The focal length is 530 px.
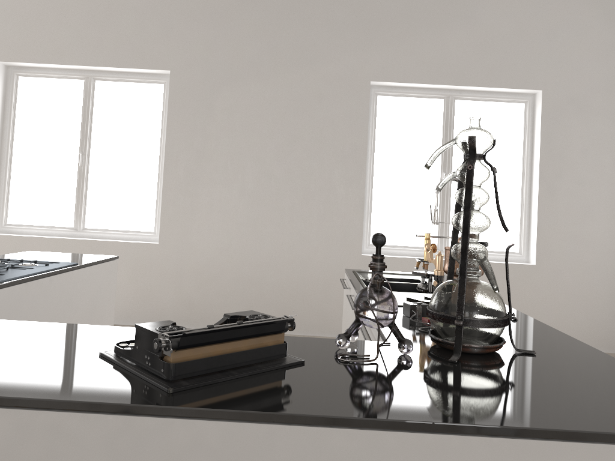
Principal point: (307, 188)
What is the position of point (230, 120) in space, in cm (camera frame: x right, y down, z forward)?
(-79, -68, 540)

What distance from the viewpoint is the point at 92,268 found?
9.86ft

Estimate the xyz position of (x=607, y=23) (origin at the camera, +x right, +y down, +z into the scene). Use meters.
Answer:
(3.06, -1.68, 5.42)

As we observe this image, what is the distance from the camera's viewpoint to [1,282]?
7.06ft

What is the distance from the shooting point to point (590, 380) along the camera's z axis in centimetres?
124

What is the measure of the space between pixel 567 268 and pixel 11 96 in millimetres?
6003

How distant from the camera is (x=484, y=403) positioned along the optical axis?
105 centimetres

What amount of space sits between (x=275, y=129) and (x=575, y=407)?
14.9 ft

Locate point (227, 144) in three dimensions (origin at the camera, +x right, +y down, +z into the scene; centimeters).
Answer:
(-81, -44, 540)

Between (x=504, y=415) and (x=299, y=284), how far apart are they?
4.39 metres

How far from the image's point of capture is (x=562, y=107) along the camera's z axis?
5.39 metres

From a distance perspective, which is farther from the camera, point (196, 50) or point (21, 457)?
point (196, 50)

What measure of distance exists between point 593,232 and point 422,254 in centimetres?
171

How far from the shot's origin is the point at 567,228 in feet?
17.5

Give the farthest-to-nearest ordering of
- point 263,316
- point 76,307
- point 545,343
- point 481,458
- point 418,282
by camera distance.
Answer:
point 418,282 > point 76,307 > point 545,343 > point 263,316 > point 481,458

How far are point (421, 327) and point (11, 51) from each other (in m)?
5.39

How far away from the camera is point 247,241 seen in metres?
5.35

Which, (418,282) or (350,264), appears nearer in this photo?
(418,282)

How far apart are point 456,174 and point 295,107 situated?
13.1 feet

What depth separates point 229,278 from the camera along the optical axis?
534 centimetres

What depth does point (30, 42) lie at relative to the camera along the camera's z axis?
5.45 meters

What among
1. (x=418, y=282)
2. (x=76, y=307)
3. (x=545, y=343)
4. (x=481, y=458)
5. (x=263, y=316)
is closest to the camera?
(x=481, y=458)
